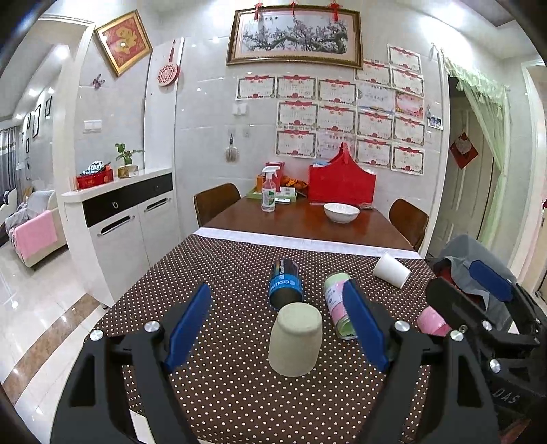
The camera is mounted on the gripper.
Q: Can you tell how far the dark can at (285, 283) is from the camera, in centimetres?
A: 39 centimetres
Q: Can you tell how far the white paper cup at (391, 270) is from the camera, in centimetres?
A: 47 centimetres
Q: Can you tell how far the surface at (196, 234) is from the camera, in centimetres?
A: 72 centimetres
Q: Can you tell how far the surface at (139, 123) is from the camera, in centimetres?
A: 138 centimetres
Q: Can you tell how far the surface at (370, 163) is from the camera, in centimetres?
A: 132 centimetres
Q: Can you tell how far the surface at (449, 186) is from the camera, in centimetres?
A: 179 centimetres
